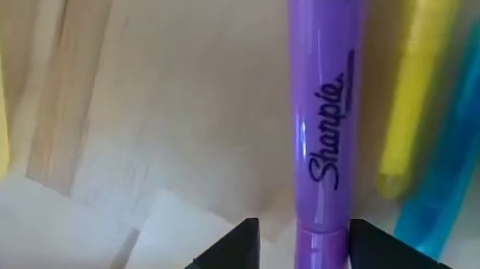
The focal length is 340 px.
<question>Between the claim that the yellow marker at pixel (433, 2) is further left than the purple marker at pixel (326, 7) and the claim that the purple marker at pixel (326, 7) is further left than the yellow marker at pixel (433, 2), which is correct, the second claim or the first claim?</question>
<answer>the second claim</answer>
<question>Suppose the yellow marker at pixel (433, 2) and the purple marker at pixel (326, 7) trade spots. Would the yellow marker at pixel (433, 2) then be the one farther right in the image?</question>
<answer>no</answer>
